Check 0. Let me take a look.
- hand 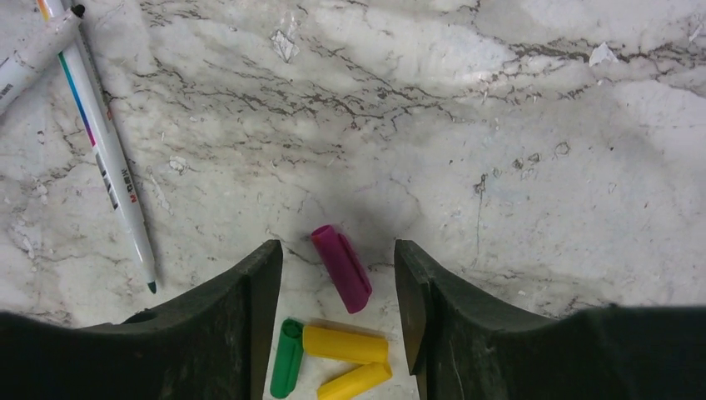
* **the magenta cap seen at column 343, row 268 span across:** 0.015 m.
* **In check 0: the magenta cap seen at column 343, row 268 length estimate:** 0.042 m.
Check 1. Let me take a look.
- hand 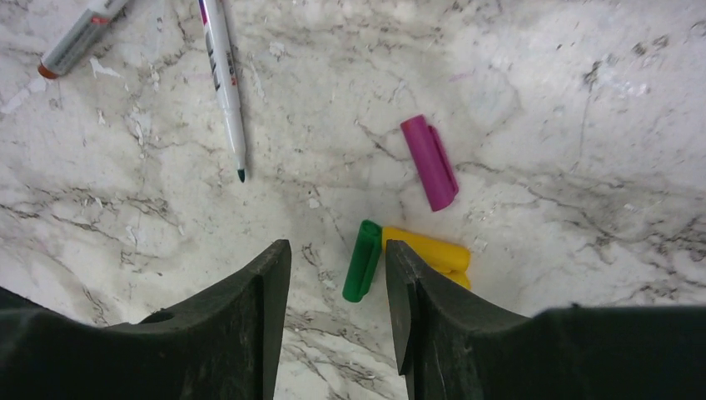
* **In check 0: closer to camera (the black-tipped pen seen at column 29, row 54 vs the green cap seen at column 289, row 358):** The black-tipped pen.
